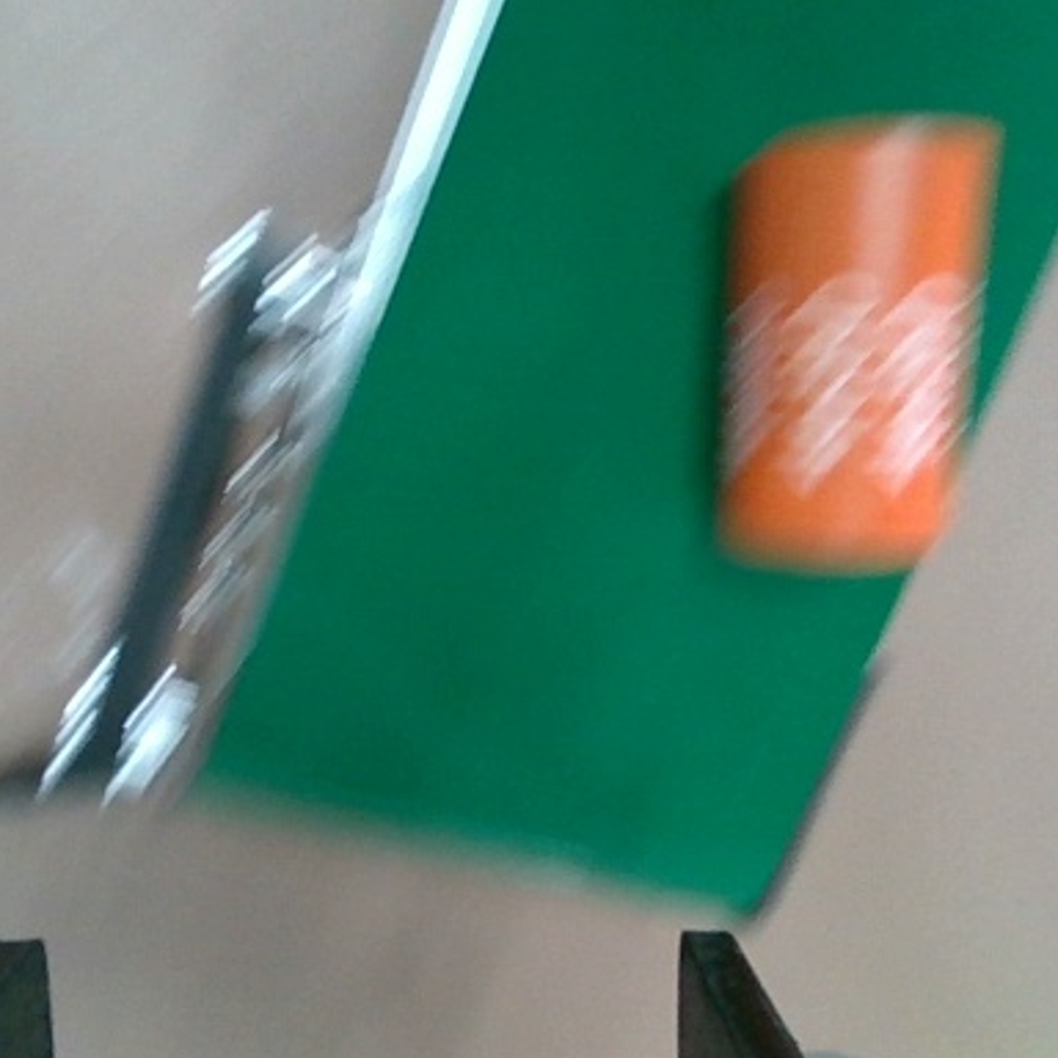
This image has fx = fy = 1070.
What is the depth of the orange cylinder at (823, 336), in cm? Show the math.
True size: about 5.1 cm
Opposite edges: (727, 326), (971, 353)
Size in pixels = sqrt((971 - 727)^2 + (353 - 326)^2) = 245 px
Depth = focal length * true size / size in pixels = 1070 * 5.1 / 245 = 22.3 cm
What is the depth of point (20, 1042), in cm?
13.9
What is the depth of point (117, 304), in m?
0.268
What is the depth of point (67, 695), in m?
0.286
